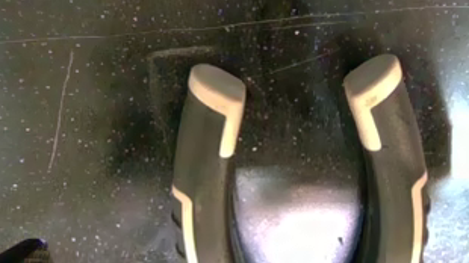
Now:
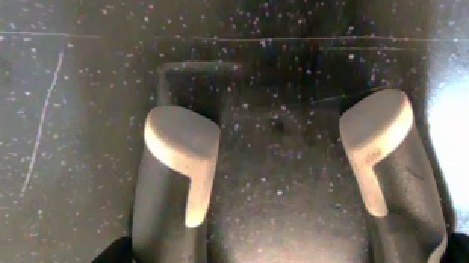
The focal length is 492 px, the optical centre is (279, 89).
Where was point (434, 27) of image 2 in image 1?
[359, 4]
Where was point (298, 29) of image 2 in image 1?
[253, 15]
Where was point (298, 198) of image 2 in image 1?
[270, 152]
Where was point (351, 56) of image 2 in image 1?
[297, 32]
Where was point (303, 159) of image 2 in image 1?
[269, 119]
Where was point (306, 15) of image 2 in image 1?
[258, 4]
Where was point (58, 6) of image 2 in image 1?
[66, 16]
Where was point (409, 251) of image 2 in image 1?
moved
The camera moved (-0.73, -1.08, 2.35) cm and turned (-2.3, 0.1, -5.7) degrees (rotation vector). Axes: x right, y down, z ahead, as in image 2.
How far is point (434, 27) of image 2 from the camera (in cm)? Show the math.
In image 1: (359, 4)
Lens distortion: small
With the camera's turn undone = (359, 4) rotated by (2.3, -0.1, 5.7) degrees = (368, -8)
Disparity in x = 368 − 434 = -66 px
Pixels from centre = 368 − 279 = 89 px
Depth = (focal length × move right − pixels from centre × move ahead) ÷ disparity = (492 × (-0.73) − 89 × 2.35) ÷ (-66) = (-359.16 − 209.15) ÷ (-66) = -568.31 ÷ (-66) = 8.6 cm
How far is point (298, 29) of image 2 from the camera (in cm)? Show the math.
In image 1: (253, 15)
Lens distortion: small
With the camera's turn undone = (253, 15) rotated by (2.3, -0.1, 5.7) degrees = (260, -8)
Disparity in x = 260 − 298 = -38 px
Pixels from centre = 260 − 279 = -19 px
Depth = (focal length × move right − pixels from centre × move ahead) ÷ disparity = (492 × (-0.73) − (-19) × 2.35) ÷ (-38) = (-359.16 − (-44.65)) ÷ (-38) = -314.51 ÷ (-38) = 8.3 cm
